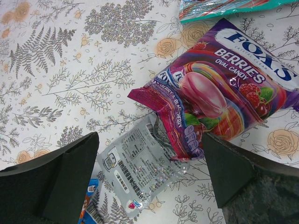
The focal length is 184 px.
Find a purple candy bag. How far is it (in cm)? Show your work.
Position in the image: (219, 93)
Endpoints: (166, 129), (271, 54)
Size in pixels = sqrt((271 - 166)^2 + (129 - 54)^2) = 129 px
True size ≈ 12.6 cm
Depth = focal length * true size / size in pixels = 184 * 12.6 / 129 = 18.0 cm
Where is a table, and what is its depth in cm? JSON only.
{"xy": [56, 70], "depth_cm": 30.6}
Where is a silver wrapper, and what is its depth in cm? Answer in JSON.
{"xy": [138, 165], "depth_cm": 21.4}
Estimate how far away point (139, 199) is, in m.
0.211
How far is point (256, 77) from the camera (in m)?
0.157
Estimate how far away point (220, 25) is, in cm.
20.9
